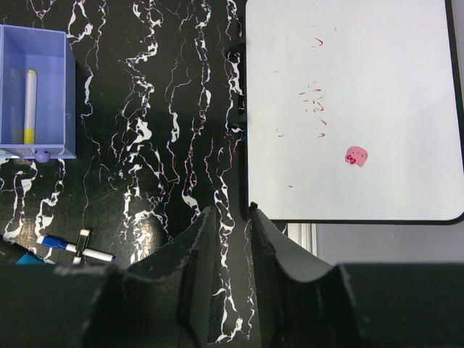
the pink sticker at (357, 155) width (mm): 27
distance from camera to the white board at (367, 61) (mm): 378
